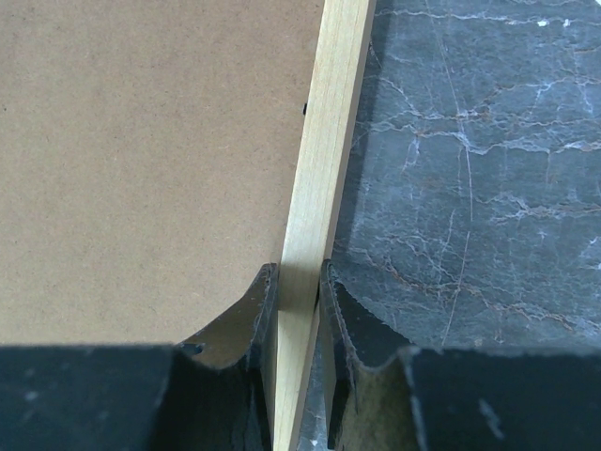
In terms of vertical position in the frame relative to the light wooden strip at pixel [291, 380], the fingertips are further up.
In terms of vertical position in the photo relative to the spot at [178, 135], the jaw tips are further down.
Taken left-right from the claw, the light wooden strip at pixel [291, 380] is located 0.3 cm to the left.
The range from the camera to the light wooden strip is 14.8 cm.
